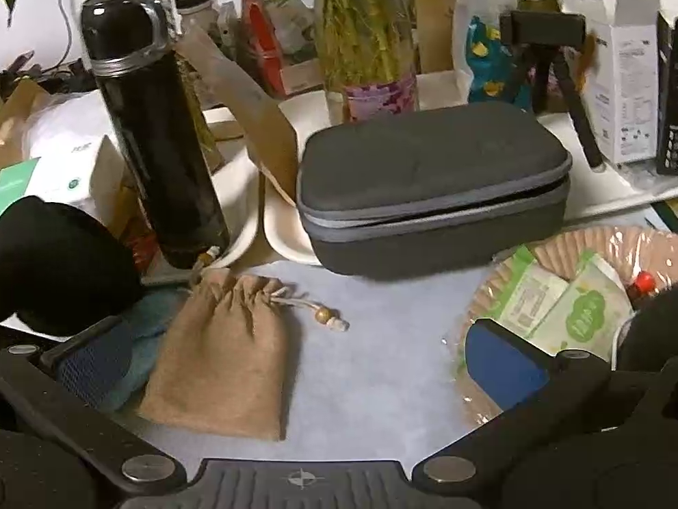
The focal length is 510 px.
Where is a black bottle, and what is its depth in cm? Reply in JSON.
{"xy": [123, 24], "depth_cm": 31.9}
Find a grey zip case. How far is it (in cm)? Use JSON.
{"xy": [397, 196], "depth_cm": 34.6}
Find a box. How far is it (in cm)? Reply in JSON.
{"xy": [621, 20], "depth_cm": 35.4}
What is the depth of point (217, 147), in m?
0.565
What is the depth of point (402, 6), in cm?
49.2
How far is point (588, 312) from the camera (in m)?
0.279
